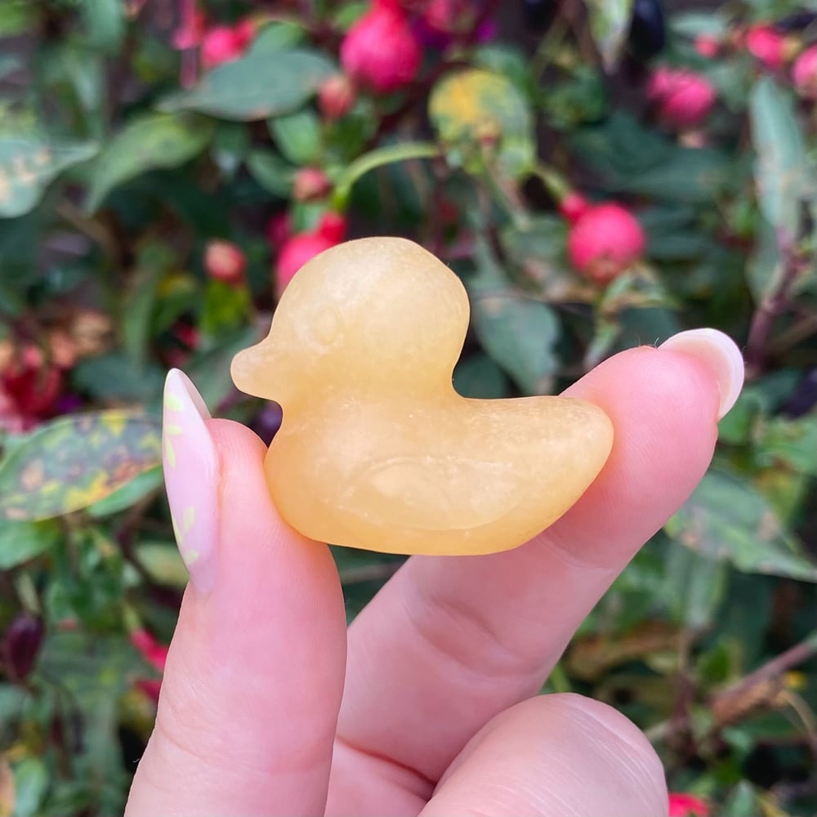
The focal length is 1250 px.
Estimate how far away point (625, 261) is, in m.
0.19
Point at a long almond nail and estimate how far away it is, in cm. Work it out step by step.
Pixel: (191, 478)
Edges: (176, 368), (204, 592)
Size in pixels = √((204 - 176)² + (592 - 368)²) = 226 px
Real size ≈ 2.2 cm
Depth = focal length × real size / size in pixels = 1250 × 2.2 / 226 = 12.2 cm
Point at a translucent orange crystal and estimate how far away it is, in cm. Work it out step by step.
Pixel: (405, 414)
Edges: (278, 310), (546, 525)
Size in pixels = √((546 - 278)² + (525 - 310)²) = 344 px
Real size ≈ 3.4 cm
Depth = focal length × real size / size in pixels = 1250 × 3.4 / 344 = 12.4 cm
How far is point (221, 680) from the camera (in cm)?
12.3
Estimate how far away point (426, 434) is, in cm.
12.5
